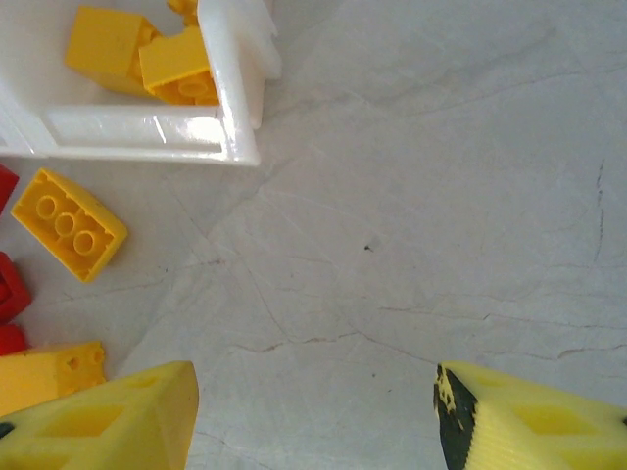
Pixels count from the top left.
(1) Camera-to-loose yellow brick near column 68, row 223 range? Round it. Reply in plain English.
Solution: Looking through the camera, the loose yellow brick near column 68, row 223 is about 8 in away.
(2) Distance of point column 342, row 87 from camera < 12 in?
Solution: yes
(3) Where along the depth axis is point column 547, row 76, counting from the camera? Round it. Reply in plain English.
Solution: The depth at point column 547, row 76 is 7 in.
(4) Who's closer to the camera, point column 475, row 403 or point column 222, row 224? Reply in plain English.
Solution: Of point column 475, row 403 and point column 222, row 224, the shallower in depth is point column 475, row 403.
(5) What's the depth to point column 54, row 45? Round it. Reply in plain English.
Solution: From the viewpoint of this photo, point column 54, row 45 is 8 in away.
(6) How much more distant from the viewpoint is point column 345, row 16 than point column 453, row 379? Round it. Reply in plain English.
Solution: Compared with point column 453, row 379, point column 345, row 16 is farther from the lens by 5 in.
